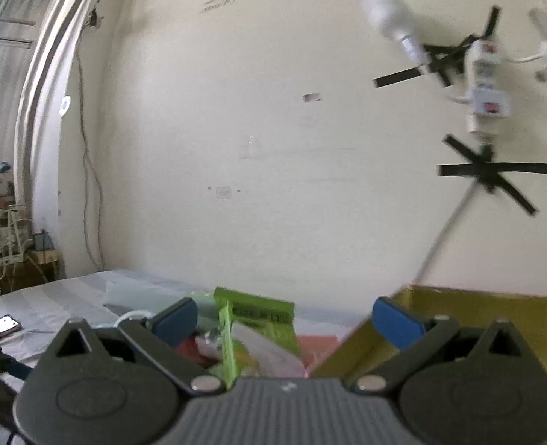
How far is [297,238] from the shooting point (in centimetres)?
49.5

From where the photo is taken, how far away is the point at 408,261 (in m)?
0.417

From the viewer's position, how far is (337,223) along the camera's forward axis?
0.464 metres

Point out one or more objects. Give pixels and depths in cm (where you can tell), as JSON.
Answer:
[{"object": "power strip", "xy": [483, 85]}, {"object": "bed", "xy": [56, 300], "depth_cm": 44.1}, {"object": "phone", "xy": [0, 328]}, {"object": "yellow box", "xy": [481, 315]}, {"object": "green packet", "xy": [259, 315]}]

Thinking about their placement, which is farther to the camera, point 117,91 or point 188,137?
point 117,91

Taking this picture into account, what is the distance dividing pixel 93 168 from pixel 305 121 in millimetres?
705

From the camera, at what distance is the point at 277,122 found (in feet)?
1.641

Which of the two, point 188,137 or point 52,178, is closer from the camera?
point 188,137

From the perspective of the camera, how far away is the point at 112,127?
72.1 centimetres

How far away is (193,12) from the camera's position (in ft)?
1.937

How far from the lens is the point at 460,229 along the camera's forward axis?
378 mm

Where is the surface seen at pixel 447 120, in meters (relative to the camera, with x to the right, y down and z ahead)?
(0.281, -0.173, 0.373)

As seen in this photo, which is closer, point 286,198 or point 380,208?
point 380,208

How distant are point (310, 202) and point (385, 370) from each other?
0.431 m

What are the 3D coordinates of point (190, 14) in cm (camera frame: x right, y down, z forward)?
(-23.8, -57.9, 59.5)

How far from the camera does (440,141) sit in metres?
0.383

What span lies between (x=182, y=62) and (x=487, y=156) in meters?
0.696

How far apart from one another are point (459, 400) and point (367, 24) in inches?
22.52
